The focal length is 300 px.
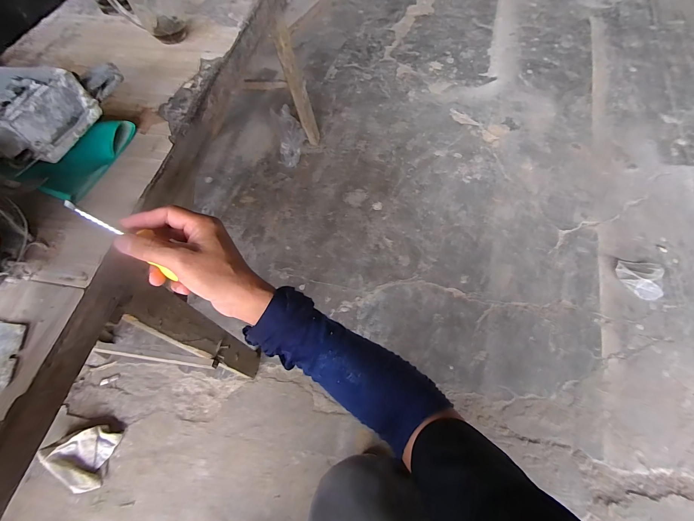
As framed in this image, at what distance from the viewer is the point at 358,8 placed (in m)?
1.39

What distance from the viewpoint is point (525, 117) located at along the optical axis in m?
1.03

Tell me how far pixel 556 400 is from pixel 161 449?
84.4 centimetres

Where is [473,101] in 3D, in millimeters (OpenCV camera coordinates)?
(459, -579, 1082)

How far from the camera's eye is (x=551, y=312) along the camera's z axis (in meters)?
0.73

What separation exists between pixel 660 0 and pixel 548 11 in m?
0.53

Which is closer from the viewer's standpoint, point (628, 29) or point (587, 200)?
point (587, 200)

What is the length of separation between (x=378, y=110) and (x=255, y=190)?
1.769ft

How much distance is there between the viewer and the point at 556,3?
4.490 ft

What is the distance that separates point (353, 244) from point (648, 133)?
1.05 m

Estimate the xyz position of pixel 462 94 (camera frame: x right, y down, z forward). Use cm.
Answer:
(42.8, -61.5, 110.3)

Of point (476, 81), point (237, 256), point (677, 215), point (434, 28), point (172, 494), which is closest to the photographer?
point (237, 256)

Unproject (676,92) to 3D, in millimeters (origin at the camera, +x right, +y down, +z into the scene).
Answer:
(1183, -603, 1068)

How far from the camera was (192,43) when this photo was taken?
18.75 inches

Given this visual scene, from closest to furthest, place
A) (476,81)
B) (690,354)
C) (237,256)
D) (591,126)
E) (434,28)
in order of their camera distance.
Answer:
(237,256), (690,354), (591,126), (476,81), (434,28)

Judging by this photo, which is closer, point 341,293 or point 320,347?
point 320,347

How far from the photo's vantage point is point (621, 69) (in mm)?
1125

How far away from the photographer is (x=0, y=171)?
272 millimetres

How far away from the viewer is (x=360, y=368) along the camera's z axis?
30.1 centimetres

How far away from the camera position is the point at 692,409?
624mm

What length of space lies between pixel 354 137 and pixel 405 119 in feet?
0.66

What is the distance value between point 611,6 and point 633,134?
845mm

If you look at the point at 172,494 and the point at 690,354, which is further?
the point at 690,354
